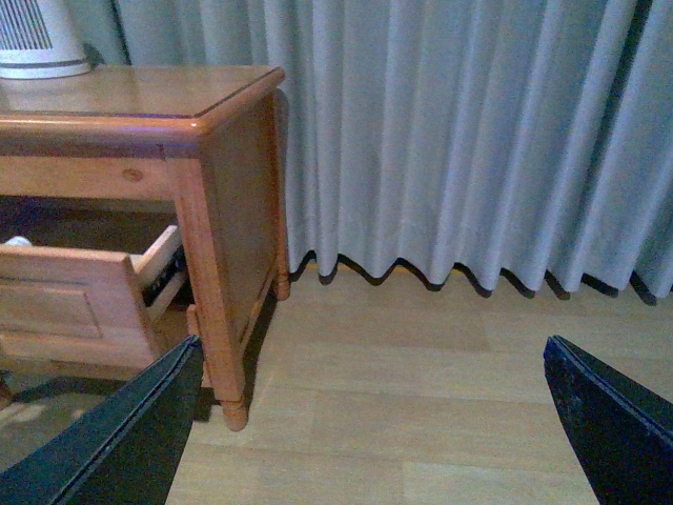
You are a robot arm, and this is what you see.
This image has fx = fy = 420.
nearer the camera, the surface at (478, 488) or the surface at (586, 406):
surface at (586, 406)
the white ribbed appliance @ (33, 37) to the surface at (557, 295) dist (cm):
116.9
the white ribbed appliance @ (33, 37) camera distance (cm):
61.8
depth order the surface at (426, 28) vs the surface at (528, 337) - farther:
surface at (528, 337)
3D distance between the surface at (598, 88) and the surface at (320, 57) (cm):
50.0
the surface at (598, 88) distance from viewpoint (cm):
73.3
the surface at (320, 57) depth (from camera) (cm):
76.9
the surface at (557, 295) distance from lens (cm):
104.1
